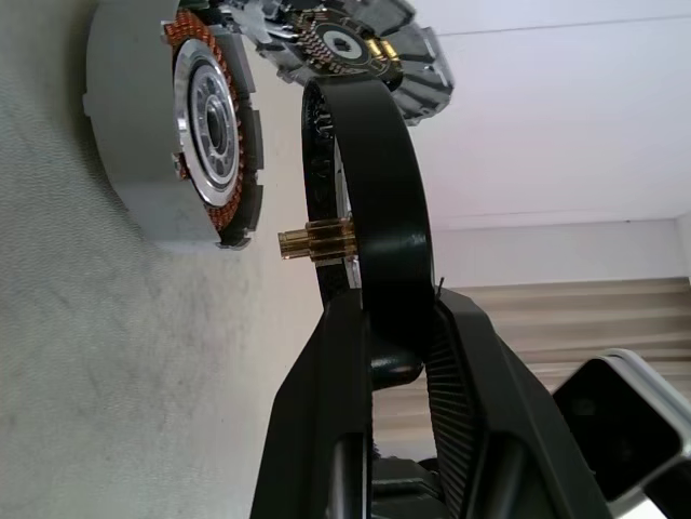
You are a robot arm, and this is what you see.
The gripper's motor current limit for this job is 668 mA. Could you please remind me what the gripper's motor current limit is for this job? The gripper's motor current limit is 668 mA.
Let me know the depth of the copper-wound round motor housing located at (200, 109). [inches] The depth is 5.8 inches.
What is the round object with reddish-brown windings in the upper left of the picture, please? A motor part with copper windings
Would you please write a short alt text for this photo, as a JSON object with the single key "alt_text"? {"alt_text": "A black gripper holds a black ring-shaped part near round metal mechanical components on a pale surface."}
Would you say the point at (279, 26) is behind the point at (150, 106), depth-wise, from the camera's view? Yep
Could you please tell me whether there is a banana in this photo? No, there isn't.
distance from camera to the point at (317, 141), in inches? Somewhere near 5.8 inches.
